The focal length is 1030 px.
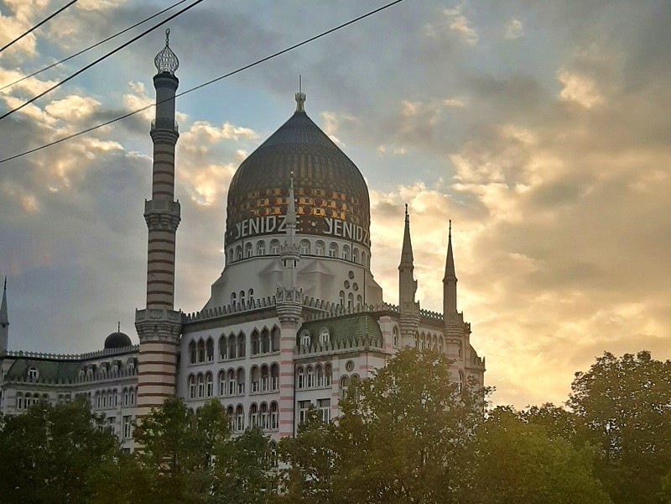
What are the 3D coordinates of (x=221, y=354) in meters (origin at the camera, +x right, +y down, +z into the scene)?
(-8.61, 7.78, 77.69)

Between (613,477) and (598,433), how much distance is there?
3.44 m

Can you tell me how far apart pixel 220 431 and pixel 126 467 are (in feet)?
14.8

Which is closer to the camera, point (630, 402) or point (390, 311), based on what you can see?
point (630, 402)

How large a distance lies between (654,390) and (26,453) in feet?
109

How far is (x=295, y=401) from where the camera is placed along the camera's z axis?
7119 centimetres

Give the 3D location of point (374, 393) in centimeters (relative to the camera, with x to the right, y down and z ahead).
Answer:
(161, 585, 4244)

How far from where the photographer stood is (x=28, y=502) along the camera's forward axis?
52.4 m

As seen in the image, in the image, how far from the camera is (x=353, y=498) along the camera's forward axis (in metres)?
40.0

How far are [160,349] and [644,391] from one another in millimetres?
38189

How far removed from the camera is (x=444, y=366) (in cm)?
4262

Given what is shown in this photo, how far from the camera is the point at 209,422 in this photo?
47.1 meters

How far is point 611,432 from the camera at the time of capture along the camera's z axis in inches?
2184

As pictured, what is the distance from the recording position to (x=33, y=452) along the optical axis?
177 ft

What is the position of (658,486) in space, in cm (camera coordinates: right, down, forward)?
(1642, 1190, 5209)

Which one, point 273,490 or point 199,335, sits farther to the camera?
point 199,335

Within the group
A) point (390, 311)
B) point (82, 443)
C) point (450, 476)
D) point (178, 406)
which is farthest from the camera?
point (390, 311)

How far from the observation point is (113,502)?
4700 cm

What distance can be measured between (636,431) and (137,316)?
3994cm

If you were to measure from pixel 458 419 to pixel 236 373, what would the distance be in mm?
37115

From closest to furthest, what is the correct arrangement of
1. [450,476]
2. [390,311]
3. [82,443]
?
[450,476], [82,443], [390,311]

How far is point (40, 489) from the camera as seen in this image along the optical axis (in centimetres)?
5244

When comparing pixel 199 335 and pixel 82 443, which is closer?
pixel 82 443
